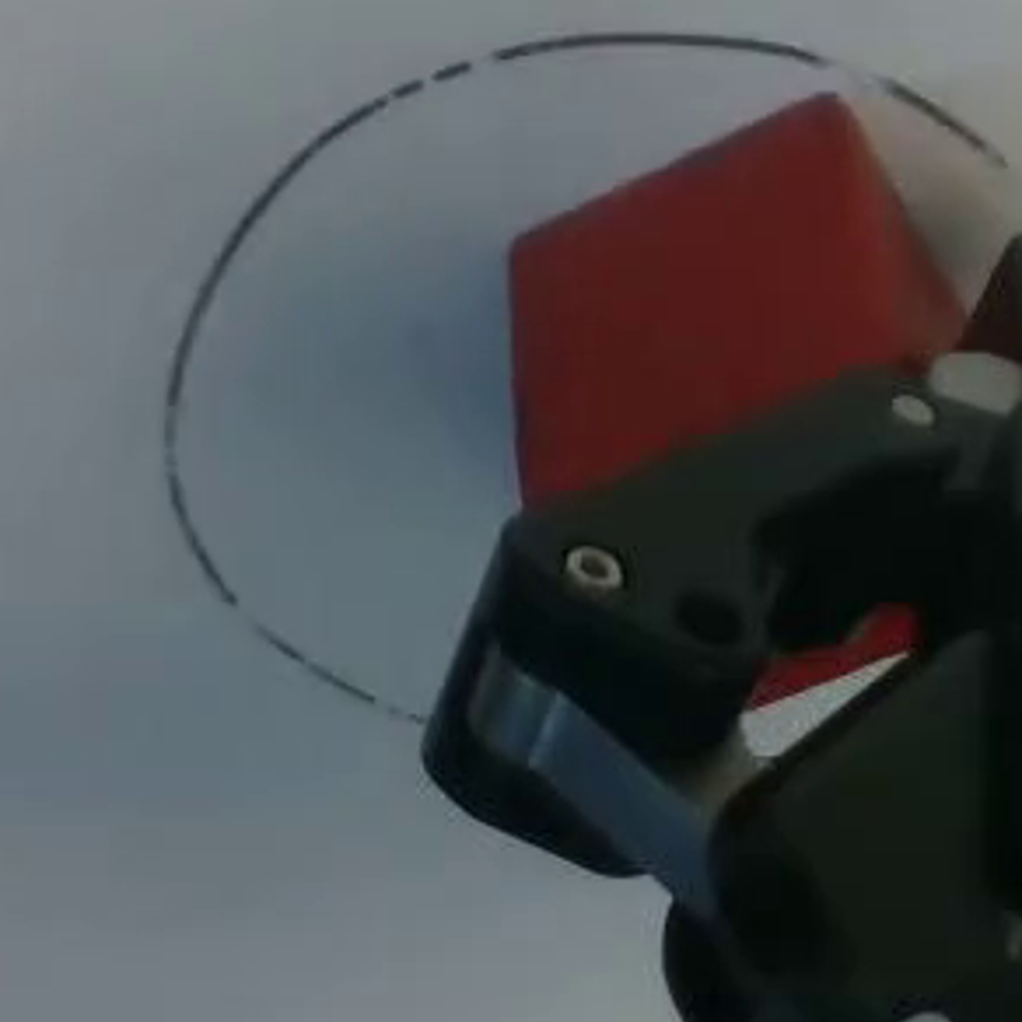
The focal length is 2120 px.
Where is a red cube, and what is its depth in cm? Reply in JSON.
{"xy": [712, 302], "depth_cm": 25.2}
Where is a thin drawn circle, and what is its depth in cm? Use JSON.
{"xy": [327, 355], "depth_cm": 29.3}
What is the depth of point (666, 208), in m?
0.266
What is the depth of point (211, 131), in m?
0.263
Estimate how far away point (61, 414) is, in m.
0.296
